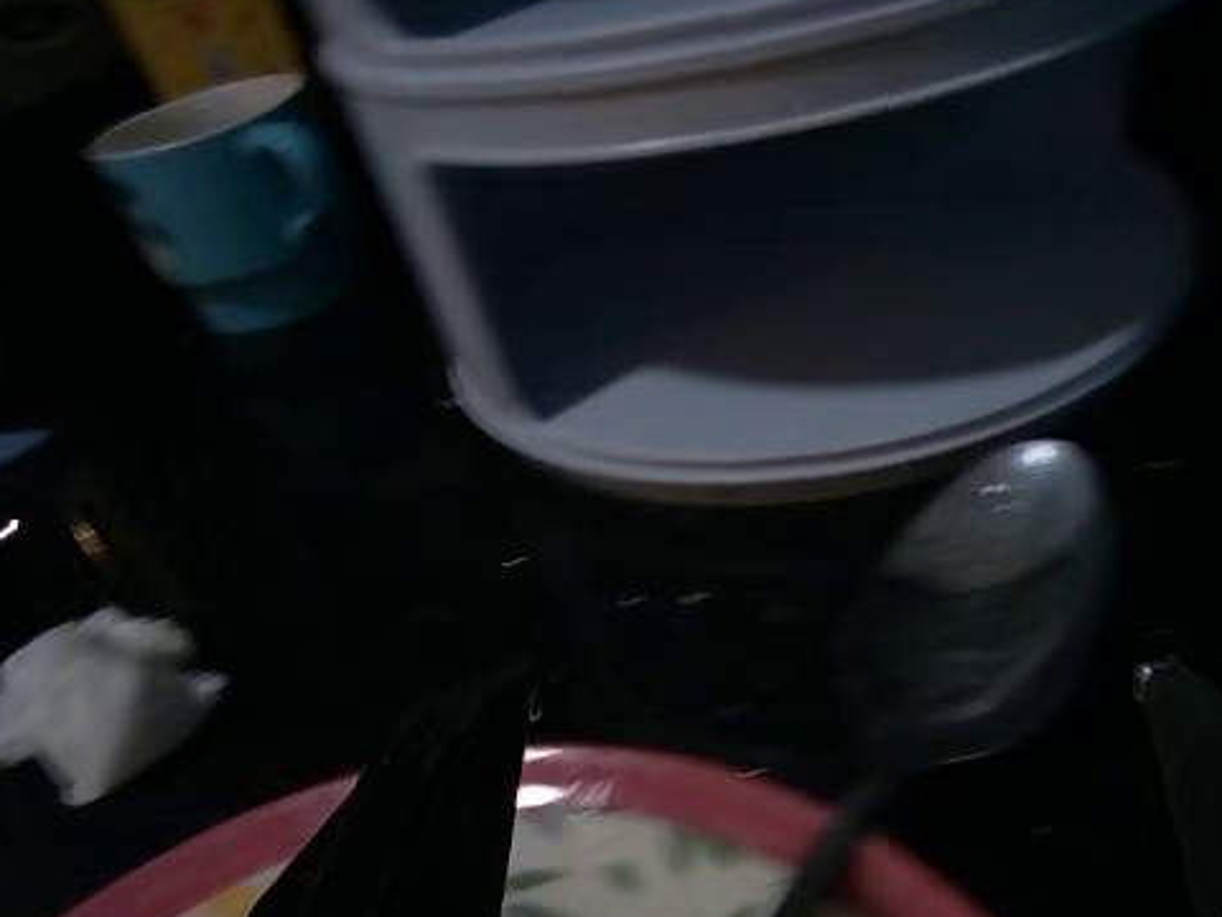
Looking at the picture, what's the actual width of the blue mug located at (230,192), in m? Approx. 0.080m.
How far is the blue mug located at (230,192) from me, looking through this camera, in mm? Approx. 376mm.
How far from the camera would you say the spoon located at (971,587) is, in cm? Approx. 22.2cm.
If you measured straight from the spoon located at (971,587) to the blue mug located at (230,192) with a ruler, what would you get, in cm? Approx. 31.3cm.
